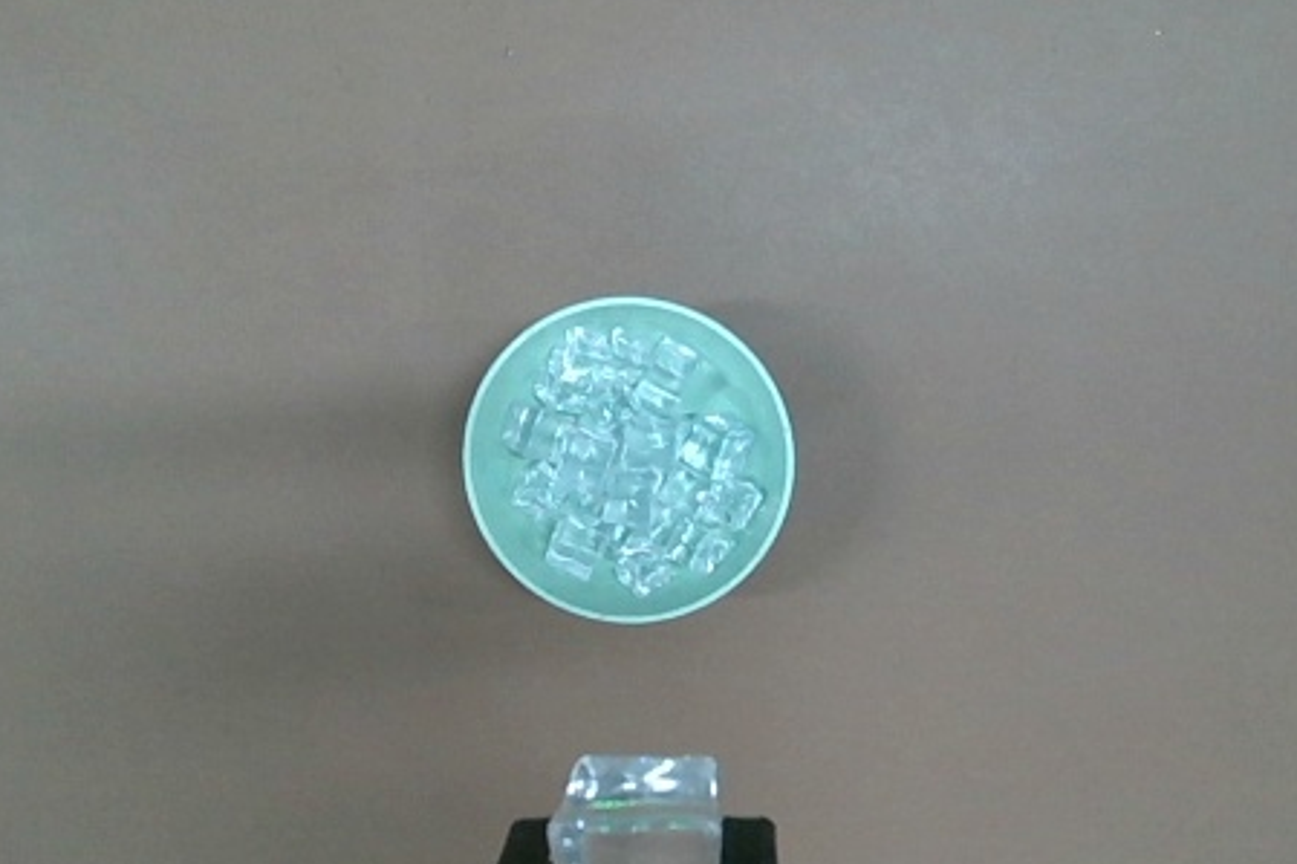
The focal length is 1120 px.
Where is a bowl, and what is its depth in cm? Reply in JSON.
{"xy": [729, 382], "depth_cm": 48.4}
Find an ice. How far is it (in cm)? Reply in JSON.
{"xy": [634, 830], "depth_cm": 14.1}
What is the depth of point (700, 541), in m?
0.481
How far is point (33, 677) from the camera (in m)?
0.528
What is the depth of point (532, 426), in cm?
47.7
